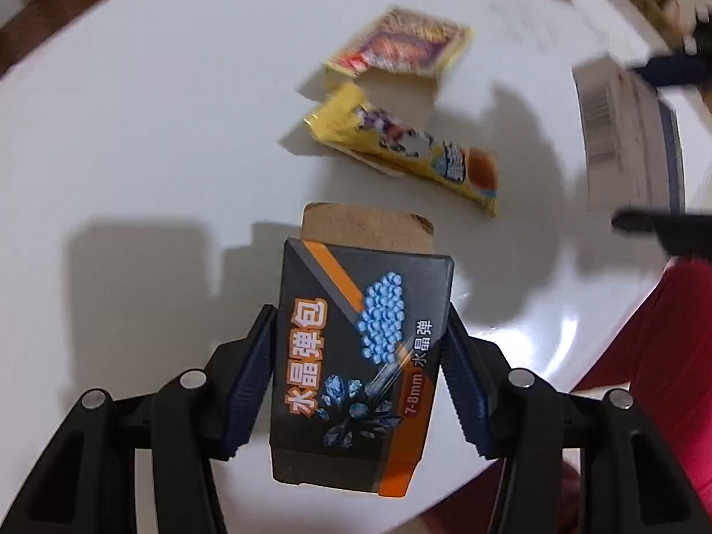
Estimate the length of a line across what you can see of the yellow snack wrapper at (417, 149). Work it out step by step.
Physical size ≈ 10.0 cm
Endpoints: (319, 105), (497, 185)
Size in pixels = √((497 − 319)² + (185 − 105)²) = 195 px
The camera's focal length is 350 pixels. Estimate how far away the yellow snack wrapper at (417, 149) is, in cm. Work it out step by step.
Depth = focal length × physical size ÷ size in pixels = 350 × 10.0 ÷ 195 = 17.9 cm
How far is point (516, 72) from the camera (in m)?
0.218
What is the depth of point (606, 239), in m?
0.190
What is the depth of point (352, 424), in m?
0.096
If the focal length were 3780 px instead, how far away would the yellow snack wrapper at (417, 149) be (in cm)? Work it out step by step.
Depth = focal length × physical size ÷ size in pixels = 3780 × 10.0 ÷ 195 = 193.8 cm
